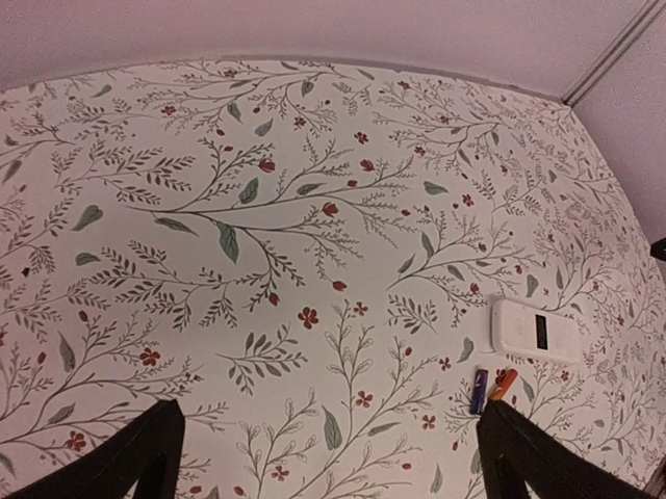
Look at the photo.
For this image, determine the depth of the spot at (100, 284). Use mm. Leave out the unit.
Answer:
241
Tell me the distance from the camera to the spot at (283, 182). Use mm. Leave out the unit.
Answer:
329
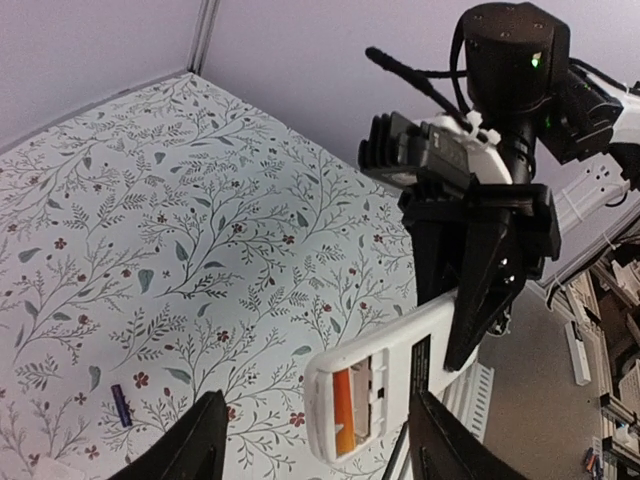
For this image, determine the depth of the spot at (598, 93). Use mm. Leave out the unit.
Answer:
186
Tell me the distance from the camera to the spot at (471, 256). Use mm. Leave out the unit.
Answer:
167
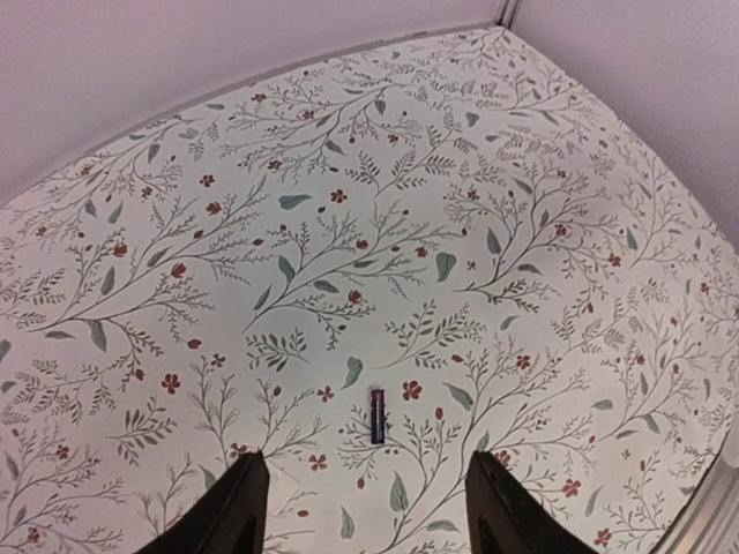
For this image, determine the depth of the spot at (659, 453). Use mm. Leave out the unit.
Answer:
285
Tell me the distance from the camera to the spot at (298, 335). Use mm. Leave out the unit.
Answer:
320
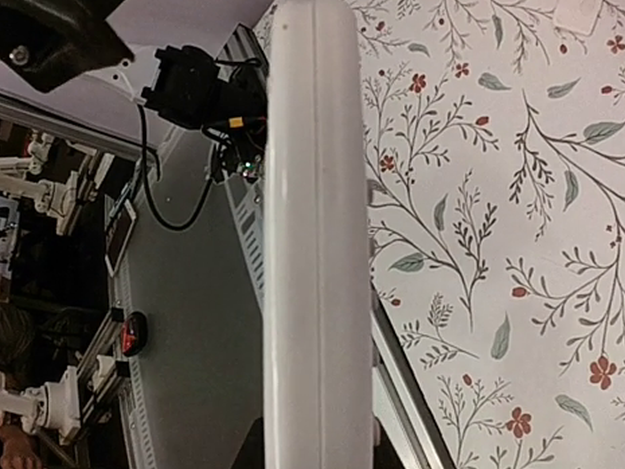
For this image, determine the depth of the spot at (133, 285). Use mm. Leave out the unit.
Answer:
786
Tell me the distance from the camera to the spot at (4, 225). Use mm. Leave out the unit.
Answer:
3472
